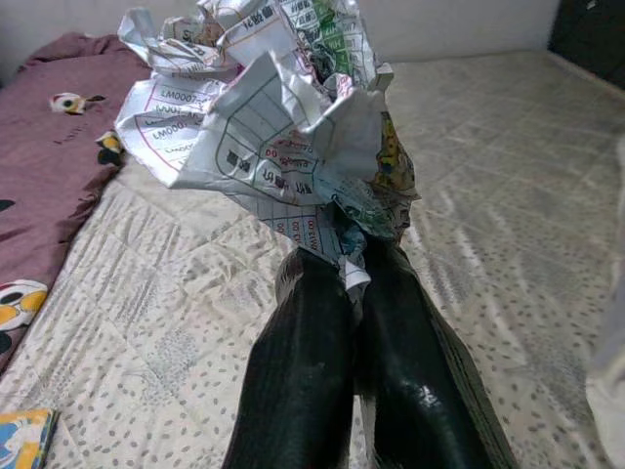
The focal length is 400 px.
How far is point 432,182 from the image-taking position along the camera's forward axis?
738 mm

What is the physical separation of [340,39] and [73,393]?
52.4cm

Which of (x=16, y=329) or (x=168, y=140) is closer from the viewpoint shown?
(x=168, y=140)

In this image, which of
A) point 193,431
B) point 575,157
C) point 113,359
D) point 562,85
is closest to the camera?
point 193,431

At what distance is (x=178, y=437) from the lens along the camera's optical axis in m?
0.410

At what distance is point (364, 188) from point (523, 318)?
19.84 inches

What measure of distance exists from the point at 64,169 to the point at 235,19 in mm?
900

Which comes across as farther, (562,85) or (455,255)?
(562,85)

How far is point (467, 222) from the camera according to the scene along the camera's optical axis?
2.114ft

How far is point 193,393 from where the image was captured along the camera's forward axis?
44.6cm

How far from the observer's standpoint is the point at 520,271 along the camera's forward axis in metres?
0.554

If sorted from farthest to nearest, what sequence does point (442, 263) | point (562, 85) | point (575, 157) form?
point (562, 85), point (575, 157), point (442, 263)

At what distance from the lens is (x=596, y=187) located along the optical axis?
0.698m

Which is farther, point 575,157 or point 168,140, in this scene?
point 575,157

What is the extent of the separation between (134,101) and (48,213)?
29.90 inches

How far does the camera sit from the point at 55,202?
728mm

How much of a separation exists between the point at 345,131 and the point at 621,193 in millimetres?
806

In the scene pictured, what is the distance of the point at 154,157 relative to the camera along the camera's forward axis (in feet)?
0.227

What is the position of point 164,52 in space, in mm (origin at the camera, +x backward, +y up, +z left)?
(-78, 35, 29)

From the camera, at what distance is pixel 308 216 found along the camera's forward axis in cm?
7.4

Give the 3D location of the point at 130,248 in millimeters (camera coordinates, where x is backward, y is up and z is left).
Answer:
(-651, -27, 297)

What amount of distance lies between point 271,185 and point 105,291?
0.598 m

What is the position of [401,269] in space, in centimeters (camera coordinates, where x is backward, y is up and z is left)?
(-7.2, -0.7, -1.6)
